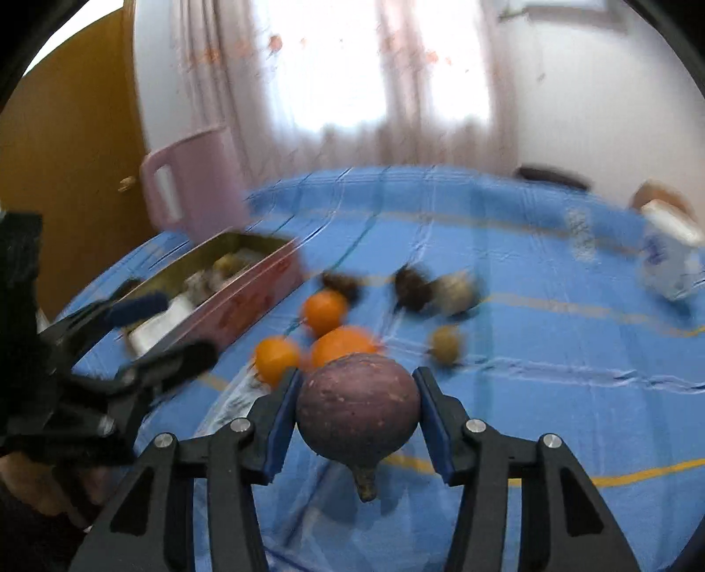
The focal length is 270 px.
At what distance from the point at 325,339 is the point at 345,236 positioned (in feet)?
0.742

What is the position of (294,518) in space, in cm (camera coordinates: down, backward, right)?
(11.2, -10.5, -3.2)

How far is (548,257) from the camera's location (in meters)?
0.263

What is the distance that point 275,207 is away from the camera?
1.629ft

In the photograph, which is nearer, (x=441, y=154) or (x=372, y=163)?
(x=372, y=163)

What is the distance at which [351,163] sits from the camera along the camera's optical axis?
119.8cm

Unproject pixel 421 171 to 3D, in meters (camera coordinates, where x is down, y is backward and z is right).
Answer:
(-0.215, -0.395, 0.106)

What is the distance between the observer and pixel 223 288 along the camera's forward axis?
0.676 feet

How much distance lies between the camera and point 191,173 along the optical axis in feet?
1.220

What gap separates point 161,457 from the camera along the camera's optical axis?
5.4 centimetres

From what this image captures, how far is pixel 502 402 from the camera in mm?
144

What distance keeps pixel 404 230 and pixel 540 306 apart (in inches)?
8.12

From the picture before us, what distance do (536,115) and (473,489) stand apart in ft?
8.703

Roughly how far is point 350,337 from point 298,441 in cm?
7.2

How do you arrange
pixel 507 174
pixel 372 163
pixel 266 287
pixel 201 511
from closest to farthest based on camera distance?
pixel 201 511 < pixel 266 287 < pixel 372 163 < pixel 507 174

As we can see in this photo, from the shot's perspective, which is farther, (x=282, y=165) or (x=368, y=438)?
(x=282, y=165)

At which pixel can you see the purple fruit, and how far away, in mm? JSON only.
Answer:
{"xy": [358, 412], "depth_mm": 83}

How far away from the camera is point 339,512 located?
107mm
